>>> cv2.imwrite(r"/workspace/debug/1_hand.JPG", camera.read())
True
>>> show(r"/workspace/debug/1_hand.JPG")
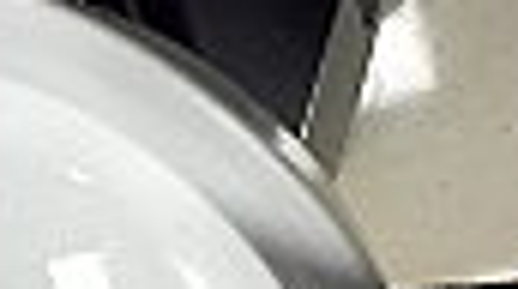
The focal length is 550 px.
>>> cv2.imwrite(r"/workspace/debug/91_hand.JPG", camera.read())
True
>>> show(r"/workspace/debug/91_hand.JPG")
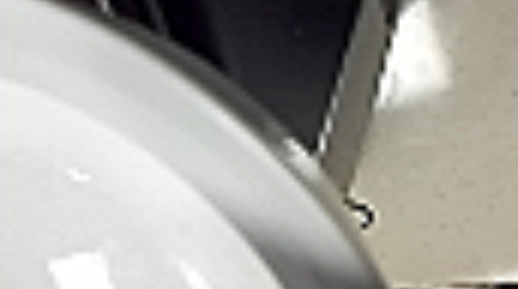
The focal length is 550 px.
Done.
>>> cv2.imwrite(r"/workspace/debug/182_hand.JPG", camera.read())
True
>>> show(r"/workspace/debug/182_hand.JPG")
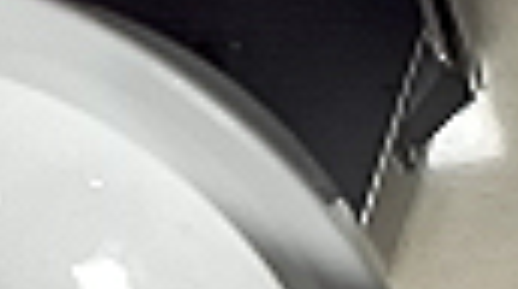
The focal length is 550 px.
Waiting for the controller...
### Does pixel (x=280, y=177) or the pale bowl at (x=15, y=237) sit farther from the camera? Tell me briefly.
The pale bowl at (x=15, y=237) sits farther back.

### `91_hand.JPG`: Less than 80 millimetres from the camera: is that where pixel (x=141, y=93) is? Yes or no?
no

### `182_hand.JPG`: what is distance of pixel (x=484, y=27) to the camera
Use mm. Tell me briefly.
Somewhere near 714 millimetres.

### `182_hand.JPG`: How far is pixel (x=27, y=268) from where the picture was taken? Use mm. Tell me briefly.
Pixel (x=27, y=268) sits about 159 millimetres away.

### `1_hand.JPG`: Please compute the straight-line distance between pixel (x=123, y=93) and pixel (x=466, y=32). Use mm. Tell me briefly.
664 millimetres or so.

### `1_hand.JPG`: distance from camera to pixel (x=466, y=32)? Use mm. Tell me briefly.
Maybe 689 millimetres.

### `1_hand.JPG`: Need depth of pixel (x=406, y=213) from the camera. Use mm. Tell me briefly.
780 millimetres.

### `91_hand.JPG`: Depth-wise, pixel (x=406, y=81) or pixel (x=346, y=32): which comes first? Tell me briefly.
Pixel (x=346, y=32) is closer to the camera.

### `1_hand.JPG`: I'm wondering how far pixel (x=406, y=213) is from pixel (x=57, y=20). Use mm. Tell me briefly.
Close to 733 millimetres.

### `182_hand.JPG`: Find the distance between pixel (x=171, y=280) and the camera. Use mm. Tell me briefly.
Depth: 155 millimetres.

